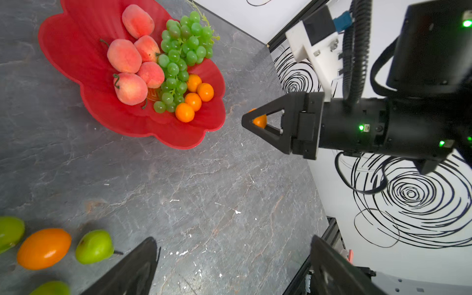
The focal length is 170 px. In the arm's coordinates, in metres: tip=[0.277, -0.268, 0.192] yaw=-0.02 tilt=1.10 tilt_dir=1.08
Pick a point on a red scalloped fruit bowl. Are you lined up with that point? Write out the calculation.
Red scalloped fruit bowl: pixel (71, 32)
Going straight down, the gripper lands at: (142, 237)
Gap right in the picture ≈ -0.137 m
Gap up in the picture ≈ 0.212 m
Picture right, in the arm's axes = (cos(yaw), sin(yaw)) = (cos(-0.02), sin(-0.02)) = (1.000, -0.020)
Picture up, in the arm's axes = (-sin(yaw), cos(yaw)) = (0.020, 1.000)
Move = gap right × picture right + gap up × picture up = -0.137 × (1.000, -0.020) + 0.212 × (0.020, 1.000) = (-0.133, 0.215) m
Goal = tip + move = (0.277, -0.268) + (-0.133, 0.215) = (0.144, -0.053) m
Distance to move = √((-0.133)² + 0.215²) = 0.253 m
Lined up (within 0.02 m)? 0.253 ≥ 0.02, so no
